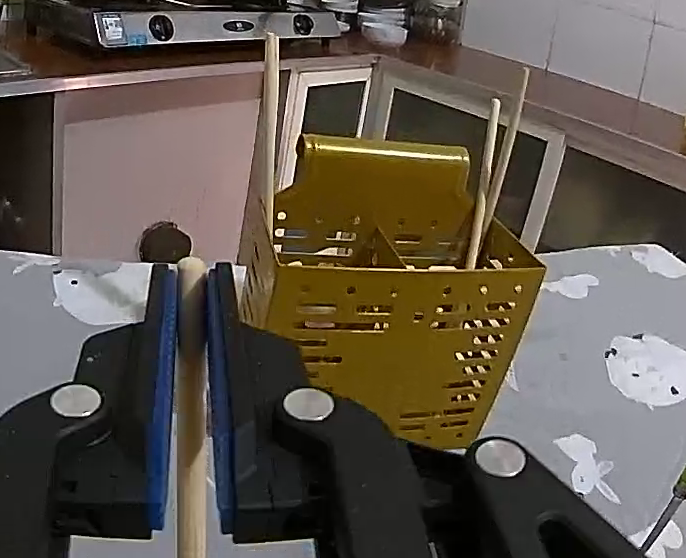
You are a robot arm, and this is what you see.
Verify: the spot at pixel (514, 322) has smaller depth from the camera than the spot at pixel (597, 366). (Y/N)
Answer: Y
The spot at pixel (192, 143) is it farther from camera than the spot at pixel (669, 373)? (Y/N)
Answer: Y
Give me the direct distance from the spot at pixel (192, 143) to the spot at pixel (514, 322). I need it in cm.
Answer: 107.5 cm
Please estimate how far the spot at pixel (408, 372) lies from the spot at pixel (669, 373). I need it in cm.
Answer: 29.6 cm
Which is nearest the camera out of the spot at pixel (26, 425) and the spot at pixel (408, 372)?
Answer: the spot at pixel (26, 425)
